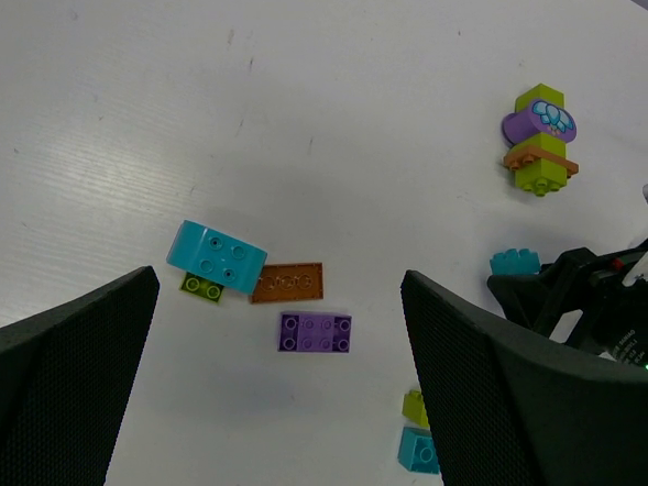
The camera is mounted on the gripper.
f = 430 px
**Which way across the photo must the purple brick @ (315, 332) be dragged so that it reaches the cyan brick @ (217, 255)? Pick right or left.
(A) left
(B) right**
A

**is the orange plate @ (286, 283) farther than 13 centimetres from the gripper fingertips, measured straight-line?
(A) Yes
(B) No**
A

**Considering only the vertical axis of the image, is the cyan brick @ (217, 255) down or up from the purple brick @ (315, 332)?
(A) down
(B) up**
B

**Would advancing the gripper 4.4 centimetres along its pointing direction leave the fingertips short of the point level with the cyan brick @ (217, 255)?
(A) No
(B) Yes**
B

